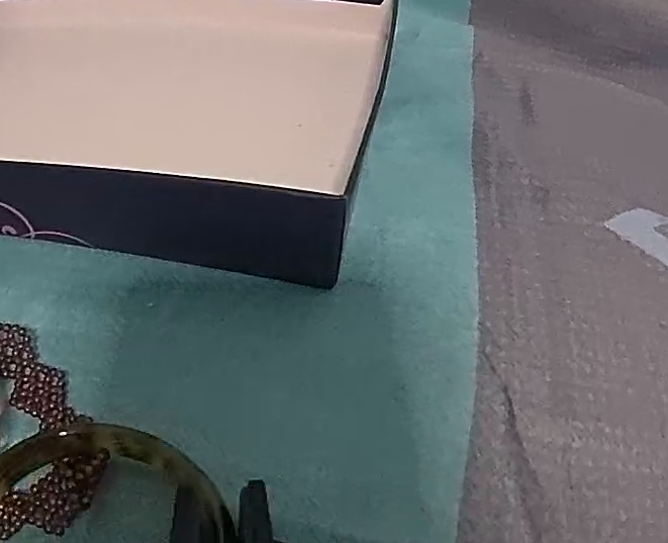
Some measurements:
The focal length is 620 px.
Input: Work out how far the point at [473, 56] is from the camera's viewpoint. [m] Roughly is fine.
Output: approx. 0.29 m
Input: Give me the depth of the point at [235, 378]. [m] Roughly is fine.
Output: approx. 0.15 m
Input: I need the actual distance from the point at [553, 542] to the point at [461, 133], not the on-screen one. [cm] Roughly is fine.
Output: approx. 16 cm
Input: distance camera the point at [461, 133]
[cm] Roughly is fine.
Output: approx. 24 cm
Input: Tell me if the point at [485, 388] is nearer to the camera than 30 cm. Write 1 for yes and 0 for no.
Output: 1
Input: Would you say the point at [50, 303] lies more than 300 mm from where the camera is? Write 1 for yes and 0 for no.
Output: 0
